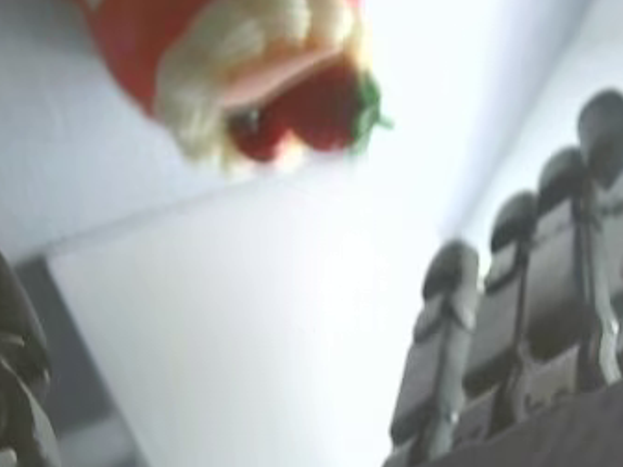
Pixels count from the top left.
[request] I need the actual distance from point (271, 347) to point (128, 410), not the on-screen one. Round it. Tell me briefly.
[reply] Roughly 5 centimetres in a straight line.
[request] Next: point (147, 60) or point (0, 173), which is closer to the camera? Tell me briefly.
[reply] Pretty sure it's point (147, 60).
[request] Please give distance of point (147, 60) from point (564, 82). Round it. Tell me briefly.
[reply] Just about 24 centimetres.
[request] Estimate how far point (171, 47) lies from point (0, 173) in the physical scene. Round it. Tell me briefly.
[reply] It's about 9 centimetres.
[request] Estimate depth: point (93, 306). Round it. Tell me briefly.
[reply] It's about 23 centimetres away.
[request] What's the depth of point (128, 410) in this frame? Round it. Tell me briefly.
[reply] 21 centimetres, roughly.
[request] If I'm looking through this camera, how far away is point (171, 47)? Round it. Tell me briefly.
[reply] 15 centimetres or so.
